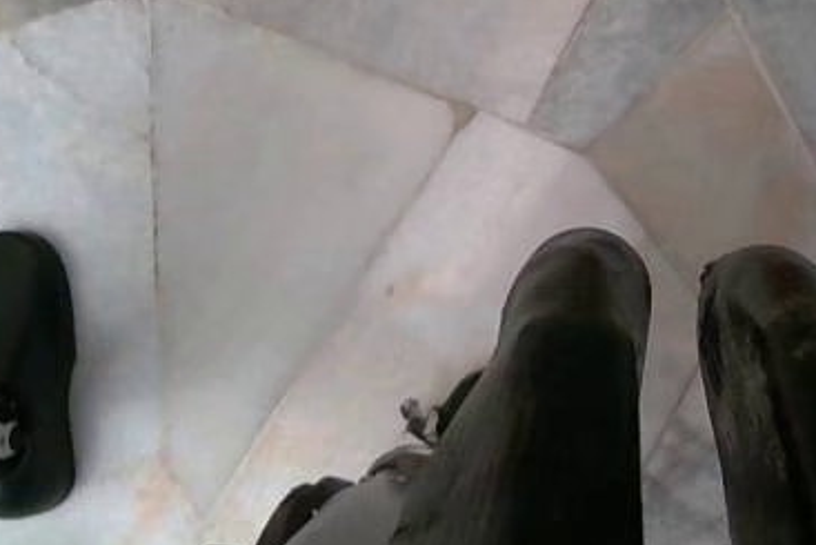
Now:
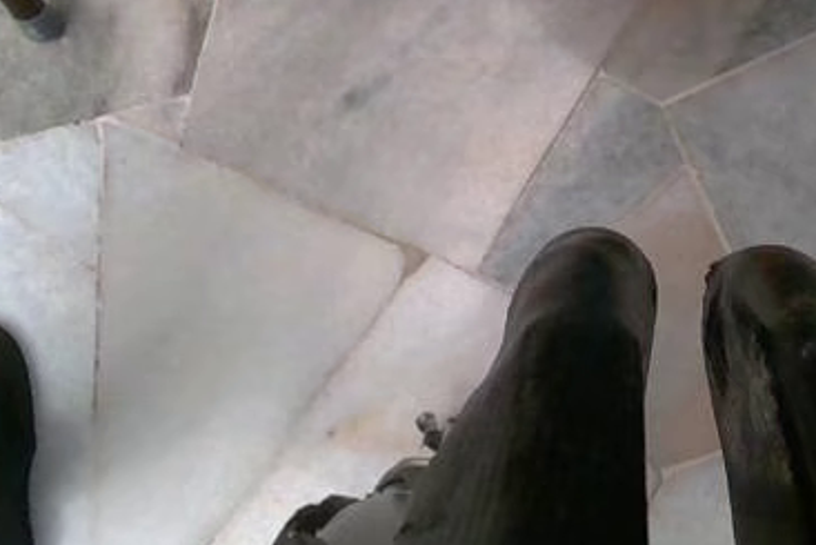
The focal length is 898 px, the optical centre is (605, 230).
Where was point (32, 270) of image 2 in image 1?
[86, 142]
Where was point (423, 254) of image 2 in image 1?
[472, 109]
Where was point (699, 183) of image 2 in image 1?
[743, 28]
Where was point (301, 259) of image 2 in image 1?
[351, 119]
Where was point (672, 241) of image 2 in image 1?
[718, 85]
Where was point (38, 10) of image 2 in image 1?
out of view
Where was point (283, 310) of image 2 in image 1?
[336, 170]
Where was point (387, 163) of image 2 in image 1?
[432, 20]
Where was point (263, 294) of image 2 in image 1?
[316, 156]
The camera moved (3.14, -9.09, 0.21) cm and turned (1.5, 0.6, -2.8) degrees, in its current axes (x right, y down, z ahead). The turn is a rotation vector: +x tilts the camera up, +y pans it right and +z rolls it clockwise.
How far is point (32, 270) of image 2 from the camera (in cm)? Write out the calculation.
In image 1: (86, 142)
Lens distortion: small
Corrected for the turn = (86, 142) rotated by (-1.5, -0.6, 2.8) degrees = (79, 140)
Parallax in y = 140 - 270 = -130 px
Pixels from centre = 140 - 230 = -90 px
Depth = (focal length * move down - pixels from centre * move ahead) / parallax = (898 * (-9.09) - (-90) * 0.21) / (-130) = (-8162.82 - (-18.9)) / (-130) = -8143.92 / (-130) = 62.6 cm
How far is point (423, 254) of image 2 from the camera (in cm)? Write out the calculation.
In image 1: (472, 109)
Lens distortion: small
Corrected for the turn = (472, 109) rotated by (-1.5, -0.6, 2.8) degrees = (468, 126)
Parallax in y = 126 - 254 = -128 px
Pixels from centre = 126 - 230 = -104 px
Depth = (focal length * move down - pixels from centre * move ahead) / parallax = (898 * (-9.09) - (-104) * 0.21) / (-128) = (-8162.82 - (-21.84)) / (-128) = -8140.98 / (-128) = 63.6 cm
